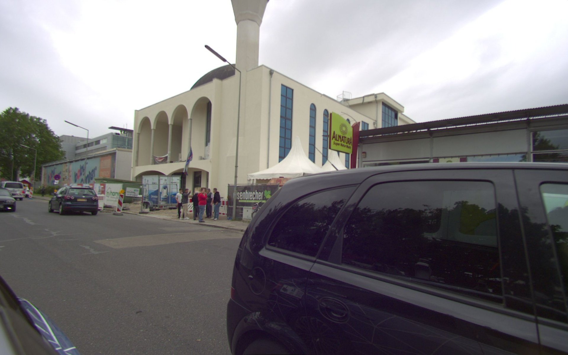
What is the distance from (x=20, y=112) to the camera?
7664cm

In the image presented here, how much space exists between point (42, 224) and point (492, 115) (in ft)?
61.4

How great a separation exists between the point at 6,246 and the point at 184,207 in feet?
32.8

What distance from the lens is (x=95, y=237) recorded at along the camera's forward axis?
28.7 feet

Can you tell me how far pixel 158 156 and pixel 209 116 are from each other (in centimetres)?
1297

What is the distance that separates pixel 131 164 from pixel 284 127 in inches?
929

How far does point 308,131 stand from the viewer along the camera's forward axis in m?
28.9

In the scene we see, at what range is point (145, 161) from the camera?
130 ft

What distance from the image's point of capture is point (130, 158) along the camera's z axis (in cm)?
4373

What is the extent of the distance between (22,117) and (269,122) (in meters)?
82.6

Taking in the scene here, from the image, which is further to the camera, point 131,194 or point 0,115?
point 0,115

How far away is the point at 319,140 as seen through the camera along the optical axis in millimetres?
30356

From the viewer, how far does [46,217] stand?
14238 millimetres

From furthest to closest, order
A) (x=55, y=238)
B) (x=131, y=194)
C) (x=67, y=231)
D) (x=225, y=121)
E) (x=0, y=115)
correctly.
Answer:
(x=0, y=115) → (x=131, y=194) → (x=225, y=121) → (x=67, y=231) → (x=55, y=238)

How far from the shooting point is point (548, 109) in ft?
38.1

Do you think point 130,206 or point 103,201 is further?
point 130,206

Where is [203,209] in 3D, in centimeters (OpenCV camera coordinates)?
(-396, 165, 1545)

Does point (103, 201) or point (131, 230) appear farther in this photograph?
point (103, 201)

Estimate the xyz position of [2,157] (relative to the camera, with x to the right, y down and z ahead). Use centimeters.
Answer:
(-6943, -455, 7398)

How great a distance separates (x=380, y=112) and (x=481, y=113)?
2971 centimetres

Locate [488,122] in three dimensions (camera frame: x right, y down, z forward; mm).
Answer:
(9161, -2317, 12958)

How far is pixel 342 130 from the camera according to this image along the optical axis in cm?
1413

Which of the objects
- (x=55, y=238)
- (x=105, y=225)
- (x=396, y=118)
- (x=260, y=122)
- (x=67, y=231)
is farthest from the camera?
(x=396, y=118)
